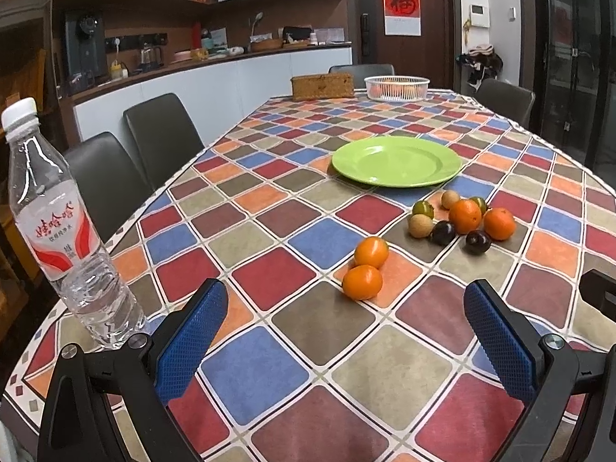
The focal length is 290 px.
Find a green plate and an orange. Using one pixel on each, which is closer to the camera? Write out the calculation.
Green plate: at (378, 161), depth ≈ 50.1 cm
Orange: at (363, 281), depth ≈ 23.7 cm
Compare the depths: 23.7 < 50.1
Closer to the camera: orange
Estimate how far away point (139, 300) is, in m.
0.237
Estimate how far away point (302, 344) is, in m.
0.206
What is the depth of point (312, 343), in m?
0.207
